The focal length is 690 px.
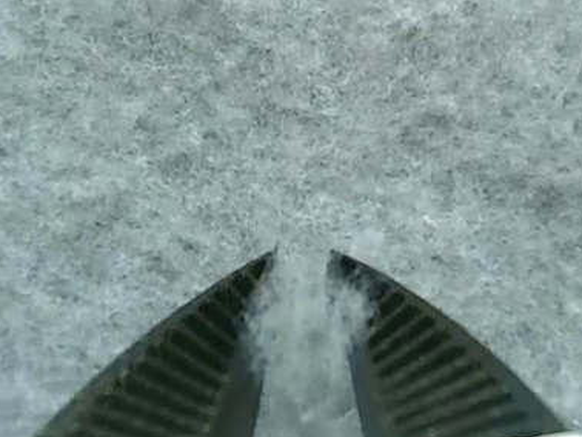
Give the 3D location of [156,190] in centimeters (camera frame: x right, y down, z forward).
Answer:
(-2.7, -0.6, 13.9)

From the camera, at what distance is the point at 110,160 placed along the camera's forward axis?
14.0 cm

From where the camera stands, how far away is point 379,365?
10.4cm

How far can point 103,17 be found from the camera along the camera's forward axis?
0.141 metres

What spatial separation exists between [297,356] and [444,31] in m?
0.071

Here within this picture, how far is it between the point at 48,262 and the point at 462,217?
82 mm

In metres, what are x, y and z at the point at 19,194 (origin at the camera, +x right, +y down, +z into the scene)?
(-0.054, -0.005, 0.141)

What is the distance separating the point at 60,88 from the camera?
0.141 metres

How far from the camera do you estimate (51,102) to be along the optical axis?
0.462 ft

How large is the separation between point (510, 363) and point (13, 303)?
0.097 meters

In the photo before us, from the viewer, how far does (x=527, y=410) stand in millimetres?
92

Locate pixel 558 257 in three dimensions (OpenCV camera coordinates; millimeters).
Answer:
(52, 8, 135)

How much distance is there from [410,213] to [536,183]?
26mm

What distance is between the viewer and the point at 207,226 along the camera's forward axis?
0.139m

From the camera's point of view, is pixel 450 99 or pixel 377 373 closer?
pixel 377 373

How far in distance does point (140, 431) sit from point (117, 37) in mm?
83

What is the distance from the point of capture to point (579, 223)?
13.5cm

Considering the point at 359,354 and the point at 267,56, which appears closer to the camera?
the point at 359,354

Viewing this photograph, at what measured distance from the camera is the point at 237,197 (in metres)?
0.139

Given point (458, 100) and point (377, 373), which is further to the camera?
point (458, 100)
